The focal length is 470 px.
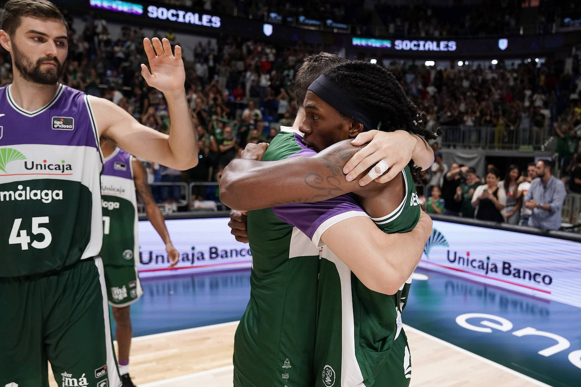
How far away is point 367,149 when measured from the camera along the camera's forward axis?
3.95 ft

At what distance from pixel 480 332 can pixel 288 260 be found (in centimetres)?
402

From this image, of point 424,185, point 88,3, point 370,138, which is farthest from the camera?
point 88,3

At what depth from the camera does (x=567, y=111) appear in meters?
14.8

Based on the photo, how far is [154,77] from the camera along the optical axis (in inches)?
74.7

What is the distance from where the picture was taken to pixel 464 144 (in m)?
13.5

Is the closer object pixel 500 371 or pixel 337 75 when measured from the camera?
pixel 337 75

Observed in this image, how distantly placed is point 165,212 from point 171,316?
215 cm

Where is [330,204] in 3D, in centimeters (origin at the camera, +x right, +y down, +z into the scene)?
(11, 3, 126)

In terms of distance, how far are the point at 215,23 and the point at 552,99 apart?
1201 centimetres

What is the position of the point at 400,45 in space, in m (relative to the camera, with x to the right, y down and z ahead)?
(4.89, -6.59, 20.78)

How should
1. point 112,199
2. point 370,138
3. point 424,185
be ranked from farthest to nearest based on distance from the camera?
point 424,185 → point 112,199 → point 370,138

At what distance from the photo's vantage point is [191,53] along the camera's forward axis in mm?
17422

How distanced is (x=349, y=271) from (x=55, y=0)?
1552 centimetres

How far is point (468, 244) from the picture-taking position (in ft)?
21.8

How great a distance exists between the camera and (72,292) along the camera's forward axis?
202 cm

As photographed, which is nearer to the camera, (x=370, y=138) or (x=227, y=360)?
(x=370, y=138)

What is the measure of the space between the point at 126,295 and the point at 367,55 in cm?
1905

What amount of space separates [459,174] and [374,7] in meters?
17.1

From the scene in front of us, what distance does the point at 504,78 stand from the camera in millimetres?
18078

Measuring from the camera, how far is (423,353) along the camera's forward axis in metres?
4.14

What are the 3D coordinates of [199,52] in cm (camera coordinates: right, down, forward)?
(-313, -488, 1611)

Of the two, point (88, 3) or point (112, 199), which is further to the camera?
point (88, 3)
